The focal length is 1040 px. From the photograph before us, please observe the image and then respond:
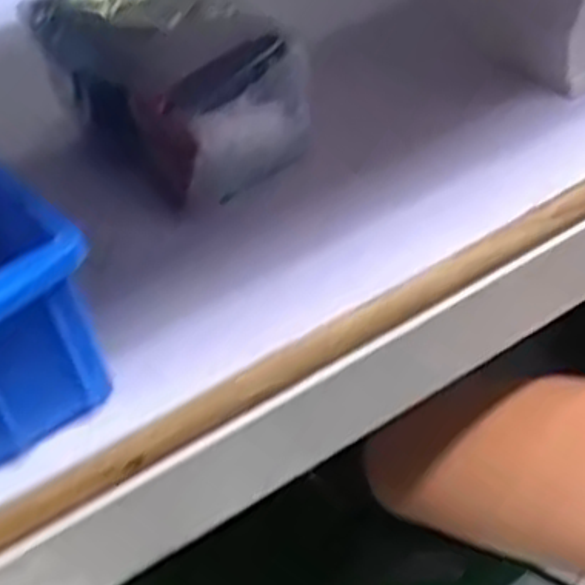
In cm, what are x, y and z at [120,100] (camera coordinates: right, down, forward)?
(-5.8, -6.5, 36.8)

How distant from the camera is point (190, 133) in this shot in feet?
1.169

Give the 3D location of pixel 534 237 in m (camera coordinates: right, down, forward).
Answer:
(0.085, -0.019, 0.358)

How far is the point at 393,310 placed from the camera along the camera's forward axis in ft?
1.114

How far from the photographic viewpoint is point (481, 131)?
16.36 inches

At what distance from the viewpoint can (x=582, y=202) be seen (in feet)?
1.201

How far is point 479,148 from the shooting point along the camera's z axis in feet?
1.367

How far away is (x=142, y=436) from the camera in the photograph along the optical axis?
0.314 metres

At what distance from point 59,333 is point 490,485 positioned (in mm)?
199

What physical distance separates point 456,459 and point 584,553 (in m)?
0.064

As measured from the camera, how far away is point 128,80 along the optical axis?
0.364 metres

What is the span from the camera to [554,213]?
362 mm

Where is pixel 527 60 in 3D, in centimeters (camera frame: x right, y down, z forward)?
(9.5, -9.3, 41.2)

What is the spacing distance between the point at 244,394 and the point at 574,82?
185 millimetres

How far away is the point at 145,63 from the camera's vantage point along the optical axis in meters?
0.374
